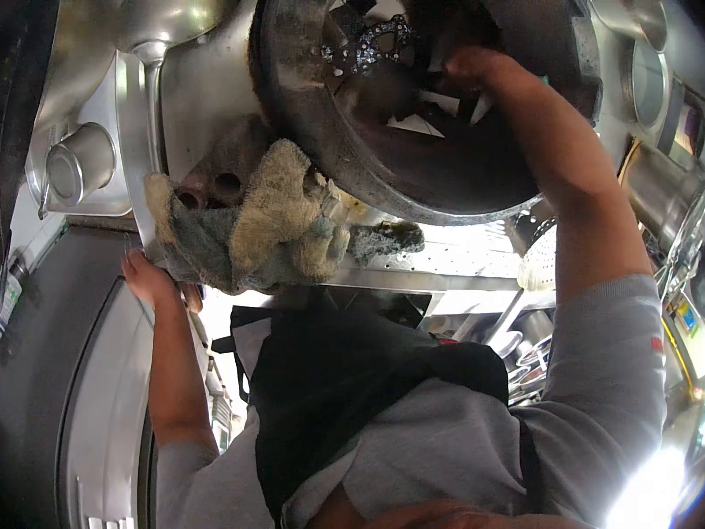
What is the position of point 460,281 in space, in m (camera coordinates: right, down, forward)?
(0.221, 0.036, 0.526)

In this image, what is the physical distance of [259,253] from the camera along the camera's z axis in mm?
224

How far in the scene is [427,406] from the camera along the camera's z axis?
0.618 feet

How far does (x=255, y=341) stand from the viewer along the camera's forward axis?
430mm

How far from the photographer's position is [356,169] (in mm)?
229

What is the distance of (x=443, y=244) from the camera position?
0.474 metres

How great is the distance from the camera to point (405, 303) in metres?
0.469

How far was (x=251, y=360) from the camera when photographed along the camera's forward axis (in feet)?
1.404

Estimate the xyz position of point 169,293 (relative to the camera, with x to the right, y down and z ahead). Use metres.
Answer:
(-0.284, 0.049, 0.352)

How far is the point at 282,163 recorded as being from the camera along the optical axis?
21.0 cm

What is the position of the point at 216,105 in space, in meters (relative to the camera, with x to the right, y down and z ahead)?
(-0.168, -0.195, 0.261)

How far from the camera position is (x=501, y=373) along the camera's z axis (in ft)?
0.603
